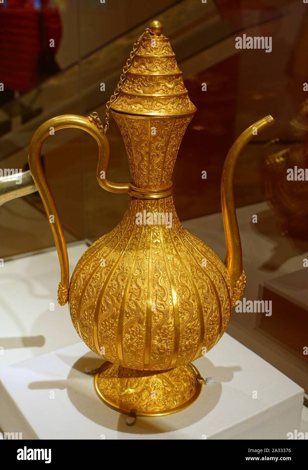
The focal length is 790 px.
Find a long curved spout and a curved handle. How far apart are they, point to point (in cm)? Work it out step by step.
Long curved spout: at (230, 208), depth ≈ 60.2 cm
Curved handle: at (45, 186), depth ≈ 59.3 cm
Difference in the image plane ≈ 14.1 cm
Depth difference = 60.2 - 59.3 = 0.9 cm
Distance = sqrt(difference in the image plane^2 + depth difference^2) = sqrt(14.1^2 + 0.9^2) = 14.1 cm
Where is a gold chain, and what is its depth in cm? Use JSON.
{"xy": [119, 86], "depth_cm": 57.2}
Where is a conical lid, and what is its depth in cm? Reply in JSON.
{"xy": [154, 80], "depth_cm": 54.5}
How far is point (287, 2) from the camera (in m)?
0.665
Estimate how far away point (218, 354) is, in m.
0.712
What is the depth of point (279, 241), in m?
0.742
